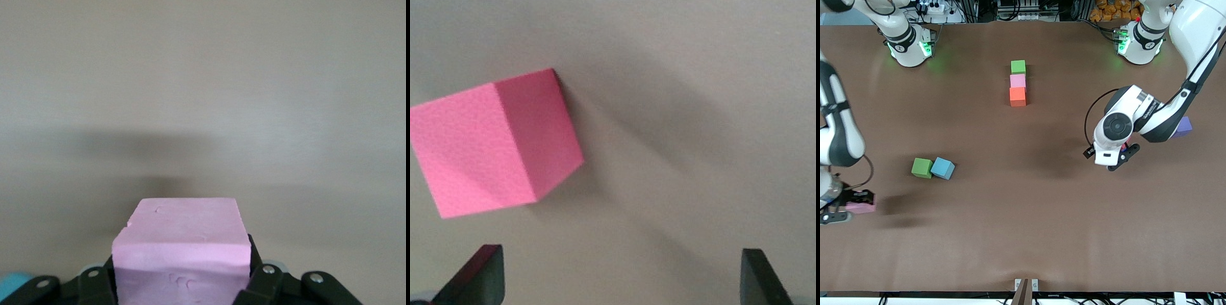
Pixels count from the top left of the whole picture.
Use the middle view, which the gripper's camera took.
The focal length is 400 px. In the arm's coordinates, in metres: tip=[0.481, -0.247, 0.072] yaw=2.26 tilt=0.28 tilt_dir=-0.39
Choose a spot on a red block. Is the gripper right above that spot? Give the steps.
Red block: pixel (490, 143)
Going straight down, the gripper lands at: (663, 192)
Offset right in the image ~ -0.070 m
Offset up in the image ~ 0.044 m
Image right, in the arm's axes = (cos(yaw), sin(yaw)) = (cos(2.26), sin(2.26)) = (-0.636, 0.772)
Image up, in the arm's axes = (-sin(yaw), cos(yaw)) = (-0.772, -0.636)
Move = offset right * image right + offset up * image up = -0.070 * (-0.636, 0.772) + 0.044 * (-0.772, -0.636) = (0.011, -0.082) m
New position = tip + move = (0.481, -0.247) + (0.011, -0.082) = (0.492, -0.329) m
Distance to move = sqrt(0.011**2 + (-0.082)**2) = 0.083 m
Lined up (within 0.02 m)? 0.083 >= 0.02, so no
